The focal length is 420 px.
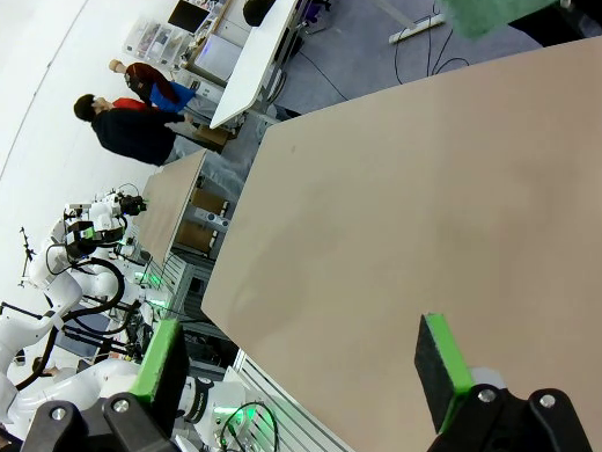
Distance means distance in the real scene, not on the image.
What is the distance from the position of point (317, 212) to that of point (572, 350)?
0.572 meters

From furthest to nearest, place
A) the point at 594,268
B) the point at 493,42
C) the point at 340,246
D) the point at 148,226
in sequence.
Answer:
the point at 148,226, the point at 493,42, the point at 340,246, the point at 594,268

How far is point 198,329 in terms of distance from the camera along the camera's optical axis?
2.173 m

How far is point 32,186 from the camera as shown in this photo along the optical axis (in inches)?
173.12

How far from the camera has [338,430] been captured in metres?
0.565

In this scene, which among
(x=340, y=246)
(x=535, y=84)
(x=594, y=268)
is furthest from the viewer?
(x=340, y=246)

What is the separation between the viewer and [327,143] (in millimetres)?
906

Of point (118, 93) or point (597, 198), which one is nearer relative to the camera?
point (597, 198)

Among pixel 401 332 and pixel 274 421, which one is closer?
pixel 401 332

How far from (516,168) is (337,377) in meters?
0.393

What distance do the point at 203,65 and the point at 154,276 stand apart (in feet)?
7.077

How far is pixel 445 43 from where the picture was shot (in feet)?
6.764

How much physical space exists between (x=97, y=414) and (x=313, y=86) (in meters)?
3.498

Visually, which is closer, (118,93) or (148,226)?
(148,226)

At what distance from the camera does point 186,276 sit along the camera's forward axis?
2.109 metres

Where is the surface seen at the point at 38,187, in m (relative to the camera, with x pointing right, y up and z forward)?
(-3.194, 0.453, 4.434)

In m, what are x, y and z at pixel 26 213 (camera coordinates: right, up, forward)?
(-3.382, 0.126, 4.423)

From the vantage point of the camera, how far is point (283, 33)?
64.97 inches

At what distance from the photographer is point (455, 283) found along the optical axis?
500 mm

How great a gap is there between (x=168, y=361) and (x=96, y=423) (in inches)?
1.35

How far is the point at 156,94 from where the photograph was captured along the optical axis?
4.299 m

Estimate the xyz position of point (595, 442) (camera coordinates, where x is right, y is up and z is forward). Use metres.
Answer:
(0.270, -0.199, 0.280)

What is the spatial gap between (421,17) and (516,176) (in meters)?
2.286
